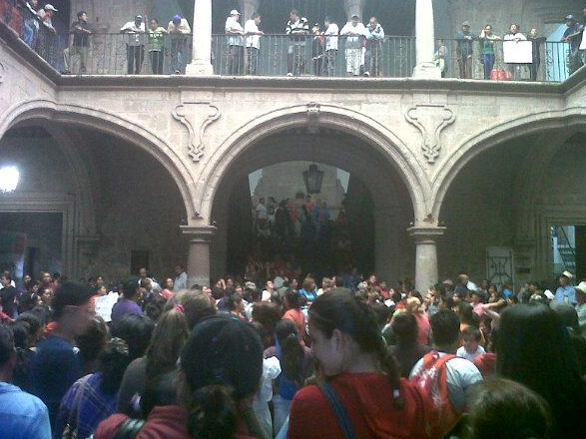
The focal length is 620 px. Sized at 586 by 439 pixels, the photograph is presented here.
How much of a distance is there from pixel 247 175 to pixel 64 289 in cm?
1331

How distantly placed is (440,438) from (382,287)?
10.6m

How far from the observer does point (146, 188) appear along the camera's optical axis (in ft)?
54.2

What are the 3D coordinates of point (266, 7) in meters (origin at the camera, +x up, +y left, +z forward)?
(5.89, 0.75, 17.25)

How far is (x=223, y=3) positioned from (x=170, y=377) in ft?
52.4

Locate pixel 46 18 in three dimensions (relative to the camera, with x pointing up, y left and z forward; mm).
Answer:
(4366, 5351, 13476)

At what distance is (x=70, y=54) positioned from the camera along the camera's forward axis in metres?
14.0

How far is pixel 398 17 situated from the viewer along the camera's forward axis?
17.6 metres

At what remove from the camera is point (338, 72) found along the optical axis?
16.1 m

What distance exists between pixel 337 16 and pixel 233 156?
6947mm

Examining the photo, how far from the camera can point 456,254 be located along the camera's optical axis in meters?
16.3

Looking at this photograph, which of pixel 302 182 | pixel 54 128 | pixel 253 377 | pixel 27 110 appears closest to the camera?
pixel 253 377

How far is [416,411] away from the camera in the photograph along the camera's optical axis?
7.14 ft

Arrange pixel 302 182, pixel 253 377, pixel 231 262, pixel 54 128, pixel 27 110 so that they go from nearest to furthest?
pixel 253 377 → pixel 27 110 → pixel 54 128 → pixel 231 262 → pixel 302 182

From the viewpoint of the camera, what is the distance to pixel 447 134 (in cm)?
1313

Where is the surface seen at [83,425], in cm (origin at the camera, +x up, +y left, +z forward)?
(-99, 100, 296)

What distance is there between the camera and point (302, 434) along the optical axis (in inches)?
79.1

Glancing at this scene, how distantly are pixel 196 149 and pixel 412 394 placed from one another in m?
11.3

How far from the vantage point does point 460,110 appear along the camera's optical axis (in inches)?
520

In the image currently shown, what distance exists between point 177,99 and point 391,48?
721 centimetres

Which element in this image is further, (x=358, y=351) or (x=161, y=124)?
(x=161, y=124)

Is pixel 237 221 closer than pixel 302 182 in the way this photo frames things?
Yes
